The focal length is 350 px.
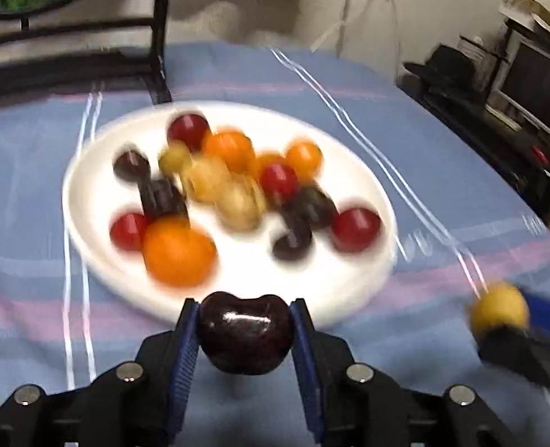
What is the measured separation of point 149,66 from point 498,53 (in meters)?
1.546

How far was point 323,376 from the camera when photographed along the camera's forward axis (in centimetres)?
8.1

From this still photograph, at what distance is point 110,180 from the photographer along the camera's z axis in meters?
0.256

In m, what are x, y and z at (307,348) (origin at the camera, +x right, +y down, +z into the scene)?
(0.010, 0.036, 0.095)

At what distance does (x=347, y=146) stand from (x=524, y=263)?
0.241m

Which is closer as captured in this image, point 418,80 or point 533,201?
point 533,201

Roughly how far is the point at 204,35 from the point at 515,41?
4.345ft

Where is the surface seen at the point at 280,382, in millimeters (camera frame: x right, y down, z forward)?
(4, 91, 184)

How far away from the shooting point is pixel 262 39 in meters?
1.035

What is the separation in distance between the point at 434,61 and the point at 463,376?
1218 mm

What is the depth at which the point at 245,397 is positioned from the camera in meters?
0.173

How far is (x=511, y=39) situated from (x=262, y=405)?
1694 mm

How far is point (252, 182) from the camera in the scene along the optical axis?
24.8cm

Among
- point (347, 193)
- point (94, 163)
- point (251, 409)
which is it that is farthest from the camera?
point (347, 193)

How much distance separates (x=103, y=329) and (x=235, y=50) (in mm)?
528

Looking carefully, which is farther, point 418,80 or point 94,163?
point 418,80

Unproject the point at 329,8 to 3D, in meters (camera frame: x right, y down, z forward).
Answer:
(0.205, -0.738, 1.017)

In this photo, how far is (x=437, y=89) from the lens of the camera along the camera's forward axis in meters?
1.119

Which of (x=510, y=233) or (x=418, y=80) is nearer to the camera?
(x=510, y=233)

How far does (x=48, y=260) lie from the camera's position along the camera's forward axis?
0.664ft

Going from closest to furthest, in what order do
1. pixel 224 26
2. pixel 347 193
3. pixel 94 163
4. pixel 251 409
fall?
pixel 251 409
pixel 94 163
pixel 347 193
pixel 224 26

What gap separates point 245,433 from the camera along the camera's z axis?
15.8 centimetres

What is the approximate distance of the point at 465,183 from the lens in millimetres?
389
